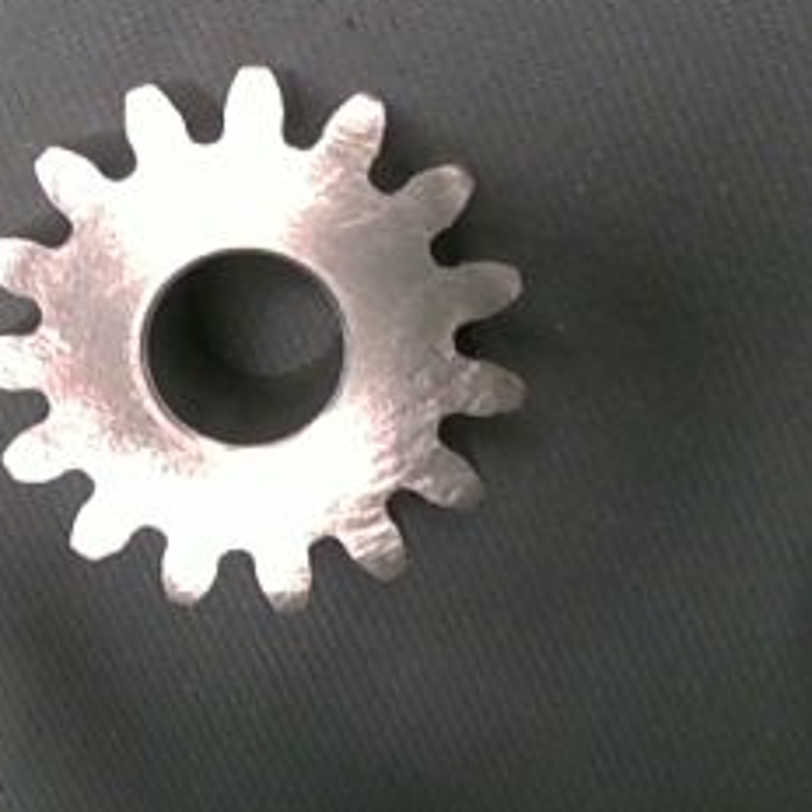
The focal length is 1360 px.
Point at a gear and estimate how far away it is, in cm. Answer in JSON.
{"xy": [243, 190], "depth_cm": 10.1}
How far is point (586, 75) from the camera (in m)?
0.12
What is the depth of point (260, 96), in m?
0.10
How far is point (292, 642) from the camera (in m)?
0.13
